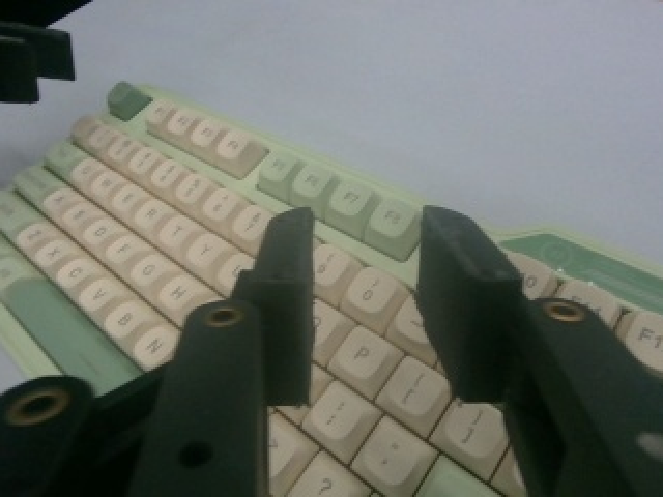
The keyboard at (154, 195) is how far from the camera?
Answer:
About 20.7 cm
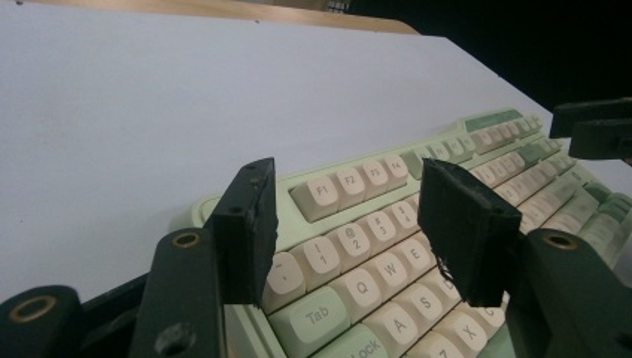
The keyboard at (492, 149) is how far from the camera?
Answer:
About 26.2 cm
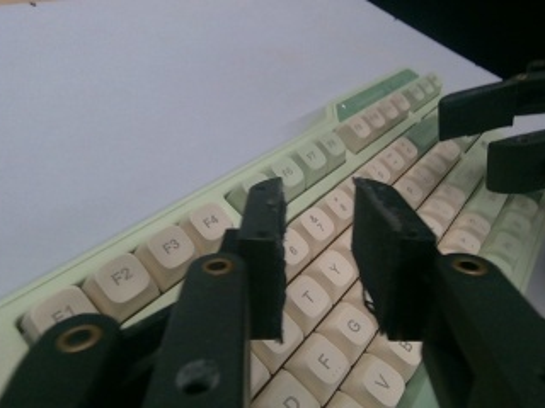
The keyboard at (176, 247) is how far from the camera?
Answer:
About 13.0 cm
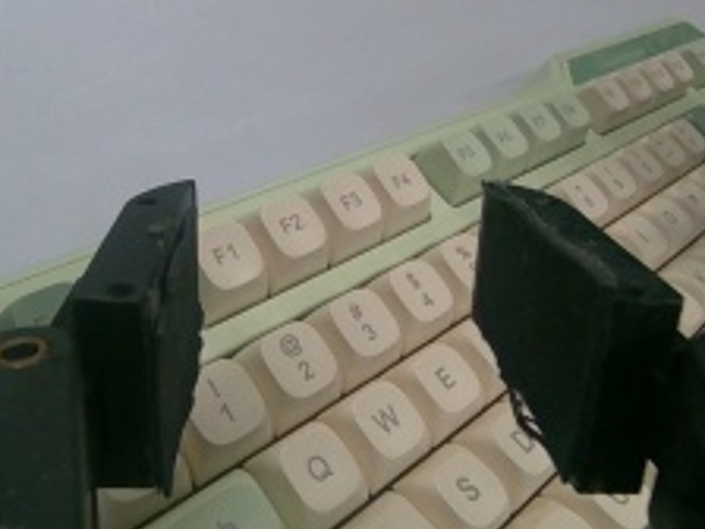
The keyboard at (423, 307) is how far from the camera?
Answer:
About 15.7 cm
